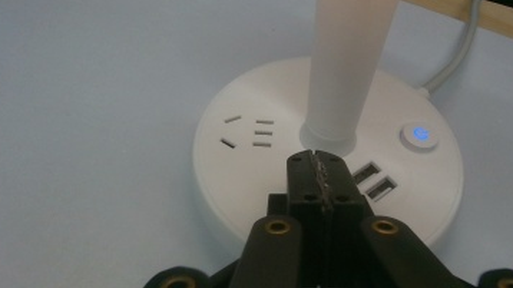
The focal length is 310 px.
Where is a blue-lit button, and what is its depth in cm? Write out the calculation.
Position in the image: (417, 132)
Endpoints: (400, 136), (436, 136)
Apparent size = 436 - 400 = 36 px
Real size ~ 1.6 cm
Depth = focal length * real size / apparent size = 310 * 1.6 / 36 = 13.8 cm
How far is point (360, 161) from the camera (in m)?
0.128
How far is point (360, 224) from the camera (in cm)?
7.3
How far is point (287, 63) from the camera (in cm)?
16.3
